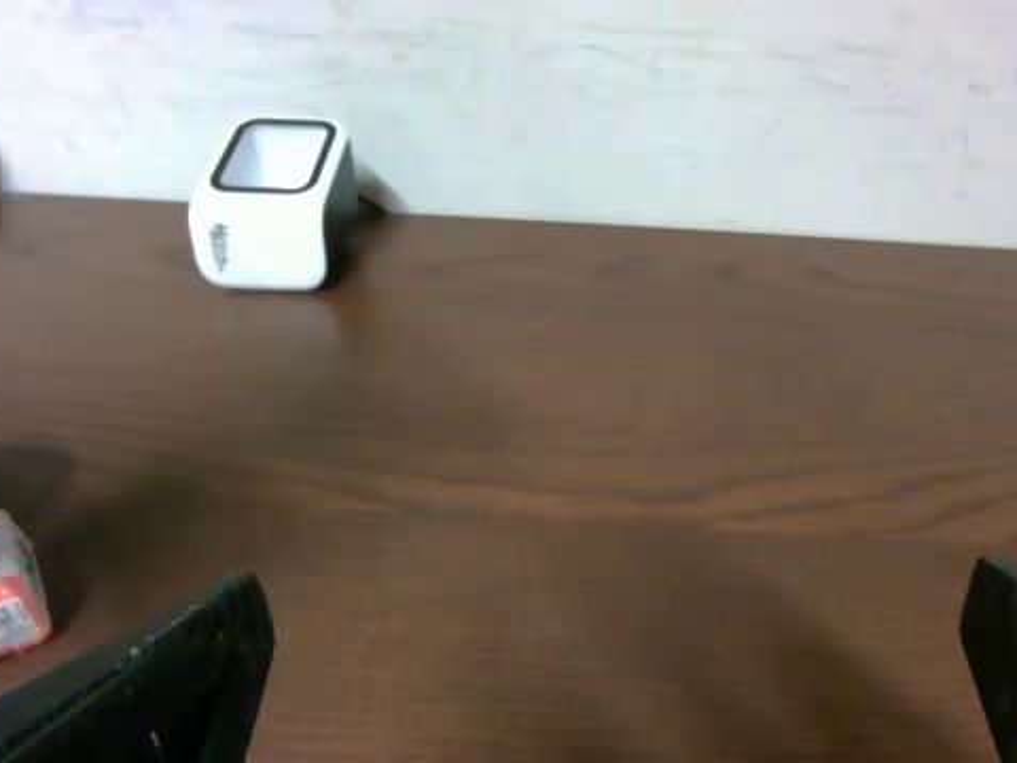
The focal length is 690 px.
<question>Placing a thin print of this photo face up on a lightbox and looking down, which side would the scanner appear on: left or right?</question>
<answer>Left</answer>
<question>Bucketing x into two bins where bin 0 is the right half, which does the scanner fall in, column 0 or column 1?</question>
<answer>Column 1</answer>
